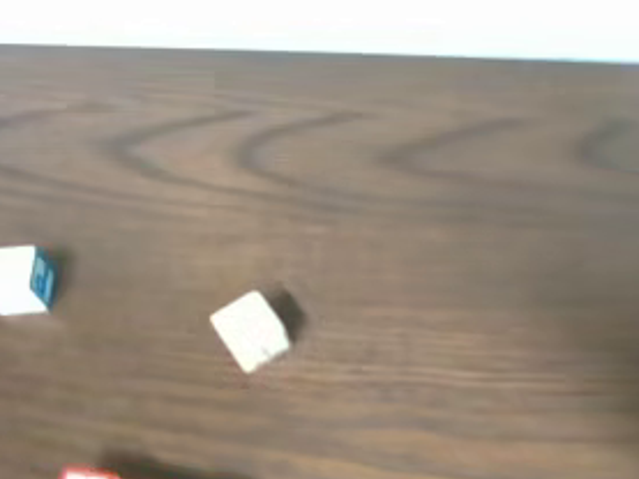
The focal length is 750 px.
The z-distance from the camera to the surface at 42,40 is 0.670m.
The surface at 84,203 appears at a camera distance of 0.540m.
The distance from the camera to the surface at 545,107 is 0.537m.
Of the two, the surface at 183,139 and the surface at 344,436, the one nearest the camera is the surface at 344,436.
In this image, the depth of the surface at 545,371 is roughly 0.426m.
